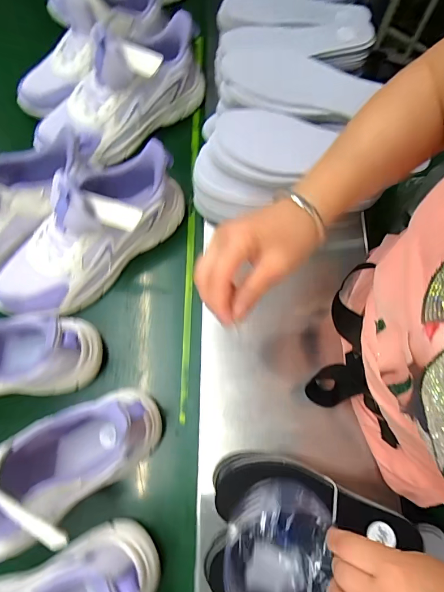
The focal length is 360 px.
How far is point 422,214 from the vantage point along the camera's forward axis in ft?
0.79

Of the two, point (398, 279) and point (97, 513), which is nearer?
point (398, 279)

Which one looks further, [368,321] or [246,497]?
[246,497]

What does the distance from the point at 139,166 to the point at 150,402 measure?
30.7 cm

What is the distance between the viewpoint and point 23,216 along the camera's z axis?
1.490 feet

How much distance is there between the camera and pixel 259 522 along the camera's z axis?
350mm

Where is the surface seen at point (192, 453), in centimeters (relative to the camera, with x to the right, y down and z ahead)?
(-3.9, 20.9, 46.9)

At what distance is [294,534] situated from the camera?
0.35 m

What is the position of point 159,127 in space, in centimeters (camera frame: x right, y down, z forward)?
(-10.4, -28.1, 60.6)

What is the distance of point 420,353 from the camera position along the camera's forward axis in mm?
212

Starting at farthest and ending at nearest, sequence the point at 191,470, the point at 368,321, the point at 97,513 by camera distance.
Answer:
the point at 191,470
the point at 97,513
the point at 368,321

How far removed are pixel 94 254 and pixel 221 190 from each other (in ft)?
0.61

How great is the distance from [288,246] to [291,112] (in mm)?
304

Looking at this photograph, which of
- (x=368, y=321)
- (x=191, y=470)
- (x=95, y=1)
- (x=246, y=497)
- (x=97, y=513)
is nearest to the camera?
(x=368, y=321)

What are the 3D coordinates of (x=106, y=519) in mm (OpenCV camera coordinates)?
(-136, 264, 414)

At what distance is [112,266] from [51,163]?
6.27 inches

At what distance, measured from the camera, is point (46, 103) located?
59.5cm

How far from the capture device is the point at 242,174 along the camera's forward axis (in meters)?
0.46

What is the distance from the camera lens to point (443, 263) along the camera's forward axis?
207mm

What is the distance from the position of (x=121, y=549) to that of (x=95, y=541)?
0.03 m

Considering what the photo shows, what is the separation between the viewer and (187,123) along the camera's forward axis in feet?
2.13

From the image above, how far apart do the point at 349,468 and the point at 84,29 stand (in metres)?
0.77
